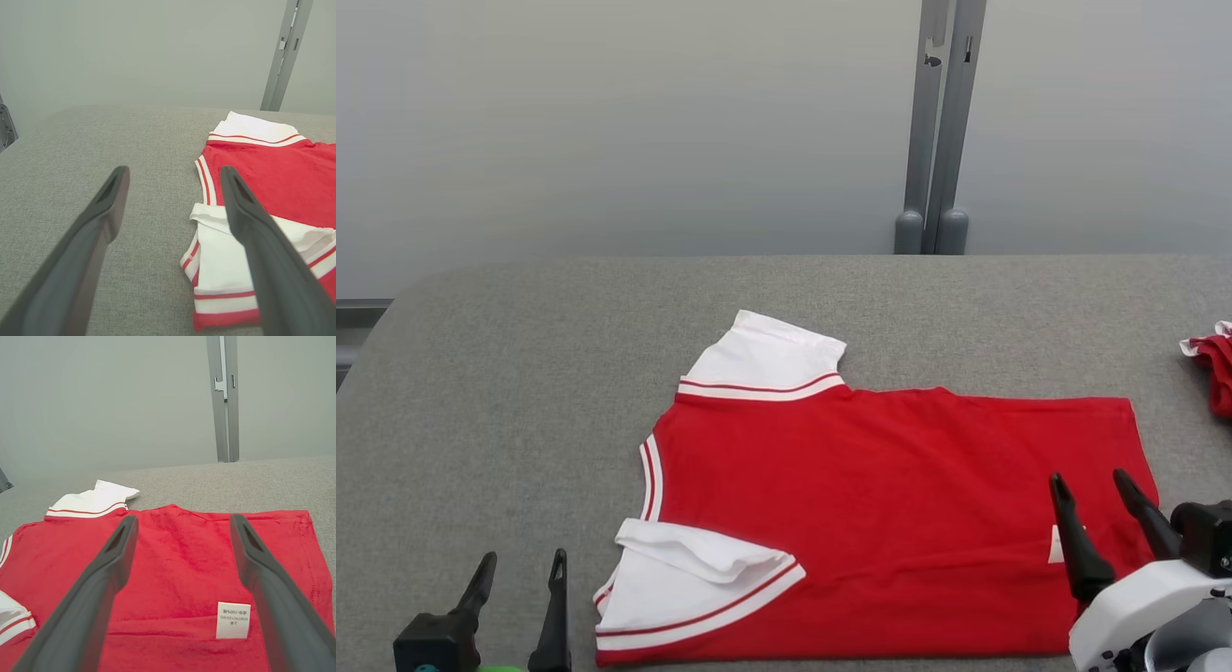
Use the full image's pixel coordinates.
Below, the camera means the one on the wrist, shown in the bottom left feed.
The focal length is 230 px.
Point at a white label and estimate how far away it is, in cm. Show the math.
Pixel: (233, 620)
Opposite edges: (217, 620), (249, 622)
Size in pixels = √((249 - 217)² + (622 - 620)²) = 32 px
Physical size ≈ 2.6 cm
Distance = focal length × physical size / size in pixels = 230 × 2.6 / 32 = 18.7 cm
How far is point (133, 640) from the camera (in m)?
0.208
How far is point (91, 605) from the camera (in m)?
0.067
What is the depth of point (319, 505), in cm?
31.3
